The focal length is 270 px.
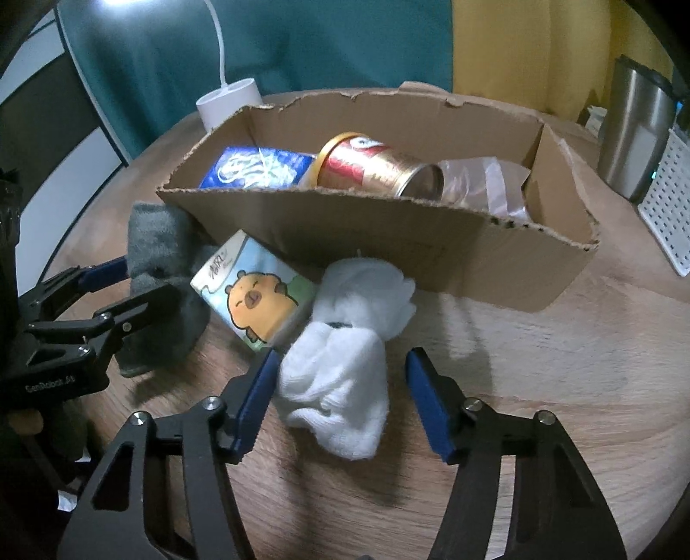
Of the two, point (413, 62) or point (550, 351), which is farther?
point (413, 62)

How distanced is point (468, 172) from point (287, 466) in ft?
0.611

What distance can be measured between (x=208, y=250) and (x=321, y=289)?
0.279 feet

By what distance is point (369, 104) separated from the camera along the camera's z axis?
167 mm

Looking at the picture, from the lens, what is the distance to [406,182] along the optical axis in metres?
0.117

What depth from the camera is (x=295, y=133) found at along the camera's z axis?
0.678 feet

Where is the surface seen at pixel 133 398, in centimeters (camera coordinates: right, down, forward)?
(-15.1, 8.4, 13.3)

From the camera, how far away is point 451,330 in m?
0.131

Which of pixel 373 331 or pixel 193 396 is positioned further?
pixel 193 396

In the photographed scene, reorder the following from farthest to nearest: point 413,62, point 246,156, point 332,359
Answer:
point 413,62 > point 246,156 > point 332,359

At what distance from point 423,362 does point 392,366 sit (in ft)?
0.097

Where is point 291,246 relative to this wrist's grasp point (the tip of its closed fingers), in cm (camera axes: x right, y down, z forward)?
(-3.0, -5.7, 2.0)

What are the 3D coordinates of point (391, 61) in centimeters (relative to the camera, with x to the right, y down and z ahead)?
(8.0, -35.8, 31.6)

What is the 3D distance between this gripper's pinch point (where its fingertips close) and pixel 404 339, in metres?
0.032

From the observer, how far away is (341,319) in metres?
0.116

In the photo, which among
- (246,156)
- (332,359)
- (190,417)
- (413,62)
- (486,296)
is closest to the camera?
(190,417)

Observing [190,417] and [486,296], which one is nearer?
[190,417]

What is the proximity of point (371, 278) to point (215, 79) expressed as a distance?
1.926 ft

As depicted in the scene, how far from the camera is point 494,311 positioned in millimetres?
131

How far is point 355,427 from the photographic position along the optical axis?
9.4 centimetres

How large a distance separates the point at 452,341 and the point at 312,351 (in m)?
0.073

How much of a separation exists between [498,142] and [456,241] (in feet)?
0.398

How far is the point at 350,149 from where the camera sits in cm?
13.7

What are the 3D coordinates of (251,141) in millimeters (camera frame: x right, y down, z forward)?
(-87, -135, 219)

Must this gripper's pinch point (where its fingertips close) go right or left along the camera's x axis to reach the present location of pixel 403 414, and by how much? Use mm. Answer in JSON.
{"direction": "right", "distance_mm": 28}

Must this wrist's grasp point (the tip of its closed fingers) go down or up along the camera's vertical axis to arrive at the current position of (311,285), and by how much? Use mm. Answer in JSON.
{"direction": "up", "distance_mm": 35}

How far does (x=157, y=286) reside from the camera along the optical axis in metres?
0.123
